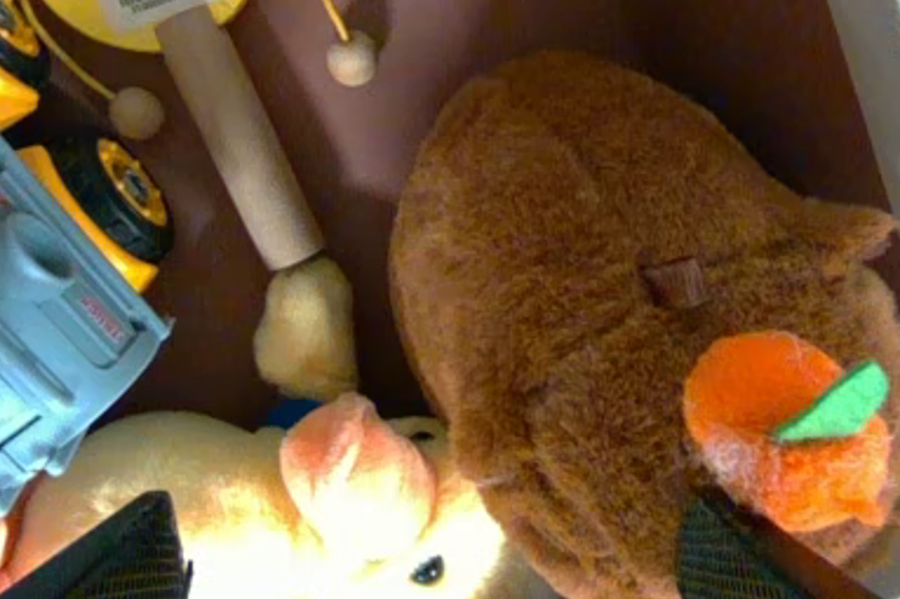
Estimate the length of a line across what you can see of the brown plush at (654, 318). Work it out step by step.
True size ≈ 7.2 cm
Edge pixels: (450, 427), (866, 207)
Size in pixels = √((866 - 450)² + (427 - 207)²) = 471 px
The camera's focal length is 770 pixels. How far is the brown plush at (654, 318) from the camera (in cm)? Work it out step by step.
Distance = focal length × true size / size in pixels = 770 × 7.2 / 471 = 11.8 cm
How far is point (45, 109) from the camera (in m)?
0.17
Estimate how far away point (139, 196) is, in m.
0.16
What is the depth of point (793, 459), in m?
0.08
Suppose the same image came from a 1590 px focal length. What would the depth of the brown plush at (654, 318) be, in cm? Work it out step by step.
Distance = focal length × true size / size in pixels = 1590 × 7.2 / 471 = 24.3 cm
